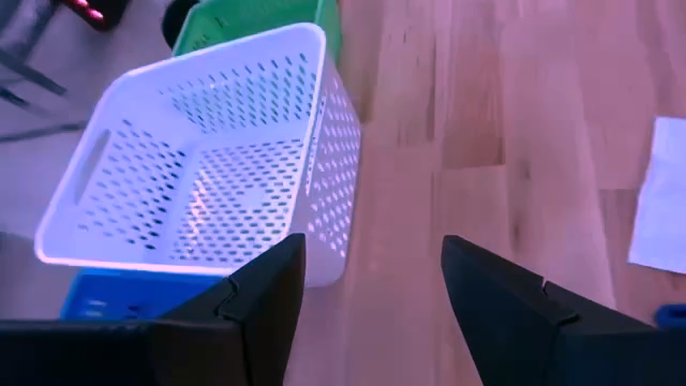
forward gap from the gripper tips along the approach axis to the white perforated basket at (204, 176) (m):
0.20
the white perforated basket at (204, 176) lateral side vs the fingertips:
left
